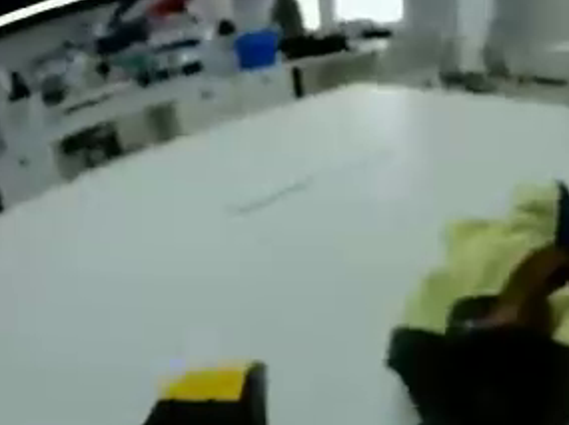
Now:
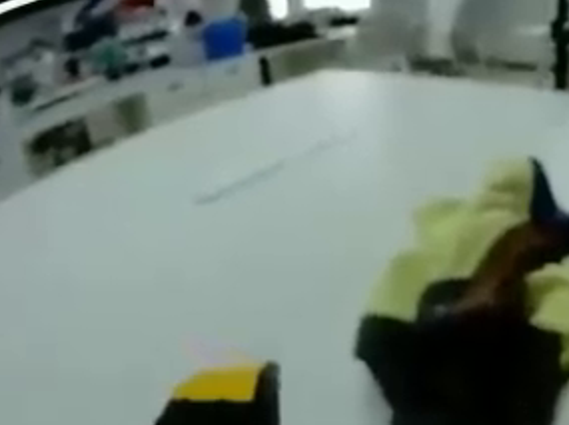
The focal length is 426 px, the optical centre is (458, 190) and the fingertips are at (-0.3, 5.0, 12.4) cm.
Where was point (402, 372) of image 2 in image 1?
[431, 381]
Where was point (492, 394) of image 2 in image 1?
[514, 404]
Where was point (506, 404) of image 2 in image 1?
[527, 414]
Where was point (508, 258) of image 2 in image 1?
[533, 277]
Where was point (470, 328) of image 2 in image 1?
[496, 342]
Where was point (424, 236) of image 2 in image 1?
[454, 254]
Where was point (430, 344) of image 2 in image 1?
[459, 357]
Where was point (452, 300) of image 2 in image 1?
[480, 315]
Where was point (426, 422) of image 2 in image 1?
out of view
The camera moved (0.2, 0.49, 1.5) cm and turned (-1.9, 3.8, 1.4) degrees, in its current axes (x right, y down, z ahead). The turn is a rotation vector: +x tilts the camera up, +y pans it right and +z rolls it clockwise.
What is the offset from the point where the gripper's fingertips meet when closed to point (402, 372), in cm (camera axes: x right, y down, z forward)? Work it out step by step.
Match in image 1: (431, 381)
Lens distortion: too large to triangulate
Depth by eye ≈ 21.8 cm
Right of the camera ≈ -3.1 cm
Down from the camera ≈ 10.0 cm
From the fingertips = (right, down, depth) − fingertips = (-3.1, 10.0, 21.8) − (-0.3, 5.0, 12.4) = (-2.8, 5.0, 9.4) cm
Would closing now pinch that exact spot? no
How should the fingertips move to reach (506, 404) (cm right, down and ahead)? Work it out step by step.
Match in image 1: (527, 414)
Lens distortion: too large to triangulate
Depth by eye ≈ 22.4 cm
Right of the camera ≈ 2.8 cm
Down from the camera ≈ 12.4 cm
From the fingertips = (right, down, depth) − fingertips = (2.8, 12.4, 22.4) − (-0.3, 5.0, 12.4) = (3.1, 7.4, 10.0) cm
Would closing now pinch that exact spot? no
